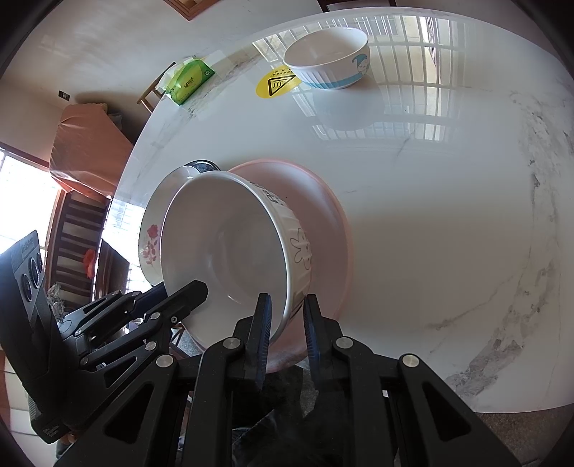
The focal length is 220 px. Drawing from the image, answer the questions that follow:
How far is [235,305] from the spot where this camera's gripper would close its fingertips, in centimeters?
5.8

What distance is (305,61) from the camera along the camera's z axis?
22.5 centimetres

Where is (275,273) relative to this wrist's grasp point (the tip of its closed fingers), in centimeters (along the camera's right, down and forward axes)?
(-0.9, -1.4, 3.5)

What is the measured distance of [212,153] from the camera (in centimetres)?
31.3

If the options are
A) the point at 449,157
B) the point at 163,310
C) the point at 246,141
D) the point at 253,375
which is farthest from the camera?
the point at 246,141

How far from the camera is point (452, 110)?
0.157m

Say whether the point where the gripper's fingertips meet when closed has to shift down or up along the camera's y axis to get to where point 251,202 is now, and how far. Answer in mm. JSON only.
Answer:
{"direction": "up", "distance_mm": 66}

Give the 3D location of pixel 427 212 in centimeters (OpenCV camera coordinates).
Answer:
(12.1, -2.7, 16.1)

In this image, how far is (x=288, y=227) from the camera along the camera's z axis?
110 mm

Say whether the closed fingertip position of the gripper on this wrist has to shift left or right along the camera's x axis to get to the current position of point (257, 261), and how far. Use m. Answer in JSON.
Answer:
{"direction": "left", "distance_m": 0.023}

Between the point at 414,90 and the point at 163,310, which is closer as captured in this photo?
the point at 163,310

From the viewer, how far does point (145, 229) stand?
0.992 ft

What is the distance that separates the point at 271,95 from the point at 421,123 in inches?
8.82

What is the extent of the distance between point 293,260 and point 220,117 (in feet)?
1.139

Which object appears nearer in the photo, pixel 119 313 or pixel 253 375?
pixel 253 375

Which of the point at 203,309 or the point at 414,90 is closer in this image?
the point at 203,309

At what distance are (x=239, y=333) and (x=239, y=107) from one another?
35.3 cm

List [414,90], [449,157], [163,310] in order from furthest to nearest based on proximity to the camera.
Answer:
[414,90] > [449,157] > [163,310]

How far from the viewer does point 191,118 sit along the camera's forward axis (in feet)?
1.289

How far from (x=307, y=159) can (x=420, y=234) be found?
0.458 ft

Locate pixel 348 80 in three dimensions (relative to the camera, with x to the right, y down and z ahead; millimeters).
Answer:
(73, -190, 198)

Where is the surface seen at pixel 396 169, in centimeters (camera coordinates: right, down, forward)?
(10.3, -7.0, 18.0)

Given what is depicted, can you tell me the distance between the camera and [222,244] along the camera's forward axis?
0.171 m

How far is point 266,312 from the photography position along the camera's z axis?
0.101m

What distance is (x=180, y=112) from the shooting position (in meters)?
0.435

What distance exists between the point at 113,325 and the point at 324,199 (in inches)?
7.03

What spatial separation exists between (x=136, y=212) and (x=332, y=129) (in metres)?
0.437
